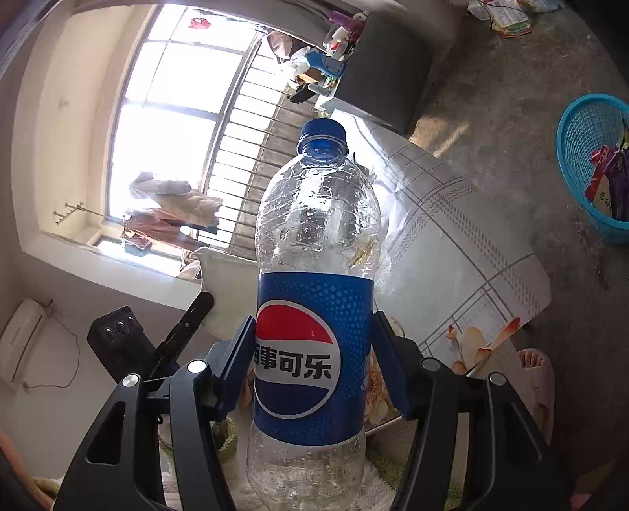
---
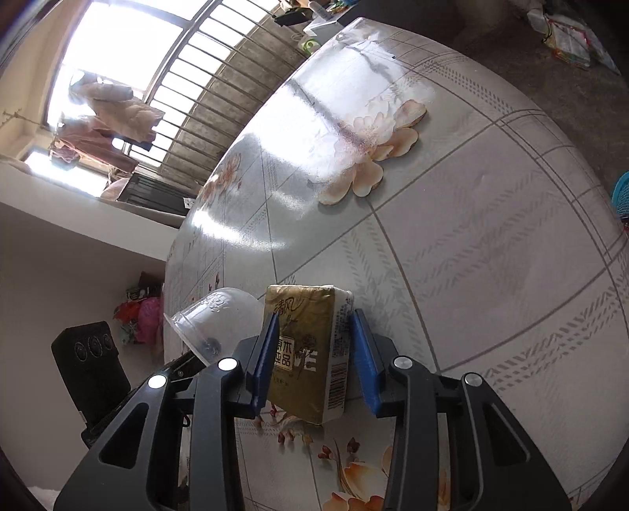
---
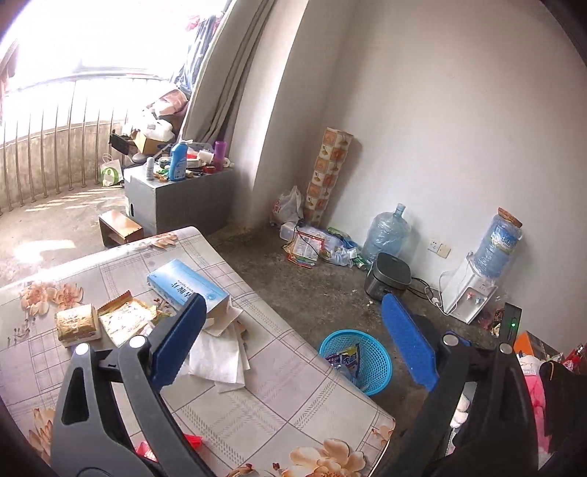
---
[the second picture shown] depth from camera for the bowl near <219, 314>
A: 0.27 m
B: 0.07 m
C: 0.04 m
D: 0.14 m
D
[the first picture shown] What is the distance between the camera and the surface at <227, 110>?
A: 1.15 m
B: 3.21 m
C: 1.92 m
C
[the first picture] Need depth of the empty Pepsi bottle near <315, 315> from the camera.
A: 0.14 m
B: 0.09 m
B
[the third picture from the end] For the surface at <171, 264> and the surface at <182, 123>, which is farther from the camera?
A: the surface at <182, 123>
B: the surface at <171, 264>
B
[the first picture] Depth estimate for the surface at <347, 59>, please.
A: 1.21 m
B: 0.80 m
B
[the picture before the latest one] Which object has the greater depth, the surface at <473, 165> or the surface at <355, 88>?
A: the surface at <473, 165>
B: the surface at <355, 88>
B
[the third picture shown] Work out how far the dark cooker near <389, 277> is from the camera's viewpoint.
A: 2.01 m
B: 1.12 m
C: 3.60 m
B
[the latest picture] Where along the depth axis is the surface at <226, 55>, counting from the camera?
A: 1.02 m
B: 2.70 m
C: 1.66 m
A
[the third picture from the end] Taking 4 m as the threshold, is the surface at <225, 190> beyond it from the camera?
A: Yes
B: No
B
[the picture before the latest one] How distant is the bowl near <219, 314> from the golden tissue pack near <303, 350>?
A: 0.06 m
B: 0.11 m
A
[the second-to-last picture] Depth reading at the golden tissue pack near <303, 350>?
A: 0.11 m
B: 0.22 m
A
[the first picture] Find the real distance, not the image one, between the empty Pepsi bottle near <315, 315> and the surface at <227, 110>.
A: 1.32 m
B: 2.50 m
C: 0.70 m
B
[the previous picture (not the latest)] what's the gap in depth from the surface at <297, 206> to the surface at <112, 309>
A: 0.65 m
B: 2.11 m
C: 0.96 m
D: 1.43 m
C
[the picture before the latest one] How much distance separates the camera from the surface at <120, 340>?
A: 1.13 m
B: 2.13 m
A
